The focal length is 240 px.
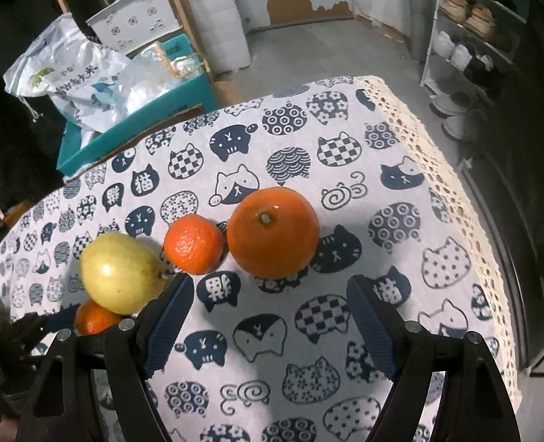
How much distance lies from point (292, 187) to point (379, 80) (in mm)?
166

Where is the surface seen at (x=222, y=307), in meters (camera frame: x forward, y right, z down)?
(0.181, -0.040, 0.070)

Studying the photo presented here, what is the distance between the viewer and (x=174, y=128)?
23.5 cm

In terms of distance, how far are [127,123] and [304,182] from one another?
13.15 inches

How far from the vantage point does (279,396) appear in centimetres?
14.2

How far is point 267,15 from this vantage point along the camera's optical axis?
1.033m

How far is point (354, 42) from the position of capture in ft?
3.082

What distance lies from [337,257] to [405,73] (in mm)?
1075

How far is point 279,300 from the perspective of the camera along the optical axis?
17.5 centimetres

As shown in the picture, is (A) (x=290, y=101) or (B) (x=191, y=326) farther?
(A) (x=290, y=101)

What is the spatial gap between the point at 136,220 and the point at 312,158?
0.191 m

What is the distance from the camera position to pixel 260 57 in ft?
3.153

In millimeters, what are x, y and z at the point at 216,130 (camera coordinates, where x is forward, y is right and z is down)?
(220, -55, -89)

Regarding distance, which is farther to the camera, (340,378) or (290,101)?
(290,101)

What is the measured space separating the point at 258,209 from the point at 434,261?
13.6cm

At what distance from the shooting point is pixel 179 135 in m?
0.228

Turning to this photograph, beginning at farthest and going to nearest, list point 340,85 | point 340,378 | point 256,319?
point 340,85
point 256,319
point 340,378

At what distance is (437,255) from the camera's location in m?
0.146

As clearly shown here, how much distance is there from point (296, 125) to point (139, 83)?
340mm

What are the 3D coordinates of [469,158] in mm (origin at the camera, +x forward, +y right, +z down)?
(511, 593, -182)

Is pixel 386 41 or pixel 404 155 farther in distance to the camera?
pixel 386 41

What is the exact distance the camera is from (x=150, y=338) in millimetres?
67

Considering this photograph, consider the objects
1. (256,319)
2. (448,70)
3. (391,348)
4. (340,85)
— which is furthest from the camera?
(448,70)
